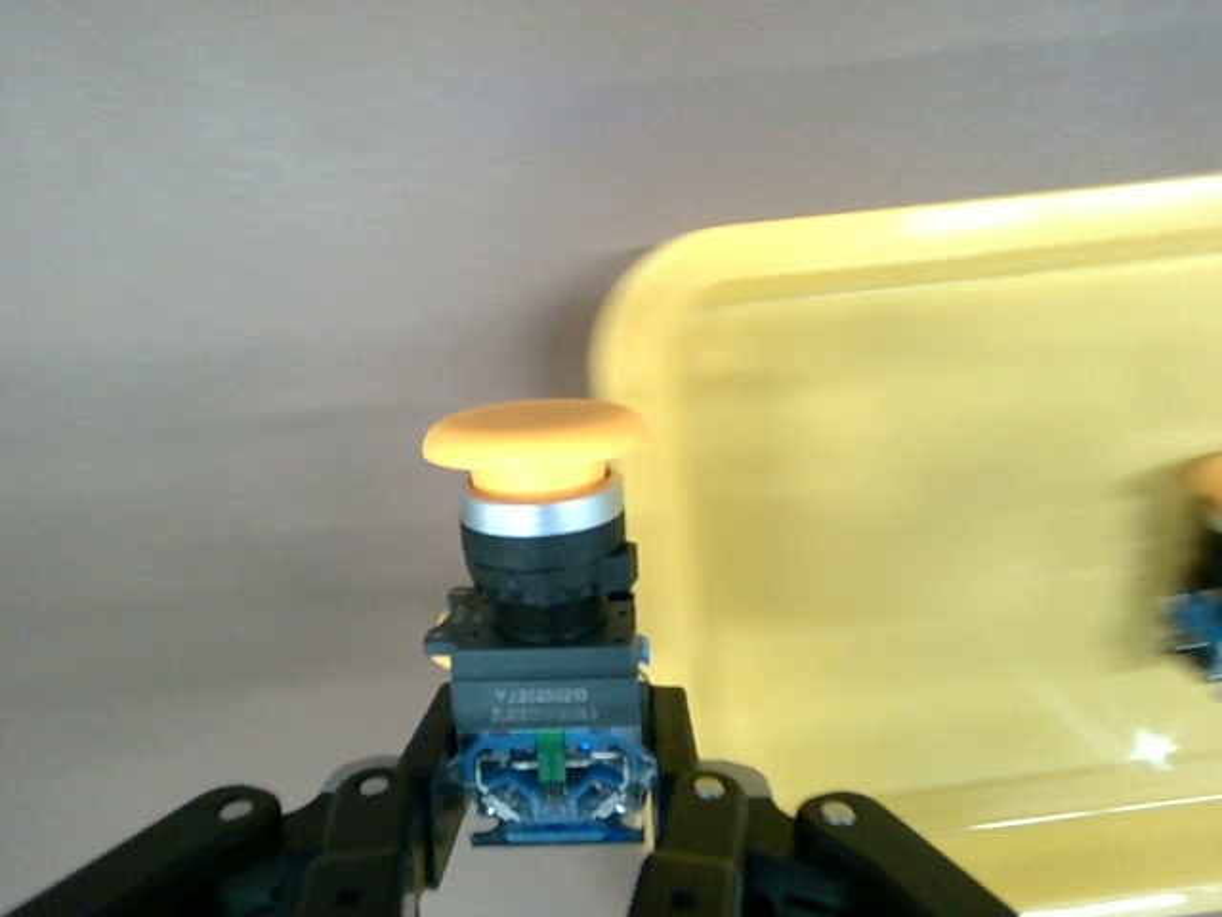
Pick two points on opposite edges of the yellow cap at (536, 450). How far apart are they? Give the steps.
Real span: about 3.5 cm
Opposite edges: (422, 450), (629, 450)
Span in pixels = 629 - 422 = 207 px
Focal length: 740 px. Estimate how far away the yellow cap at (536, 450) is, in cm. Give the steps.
Distance = focal length * real span / span in pixels = 740 * 3.5 / 207 = 12.5 cm
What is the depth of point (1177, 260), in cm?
23.2
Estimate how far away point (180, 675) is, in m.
0.256
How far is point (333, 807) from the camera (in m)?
0.112
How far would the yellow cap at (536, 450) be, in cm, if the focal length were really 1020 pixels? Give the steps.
Distance = focal length * real span / span in pixels = 1020 * 3.5 / 207 = 17.2 cm
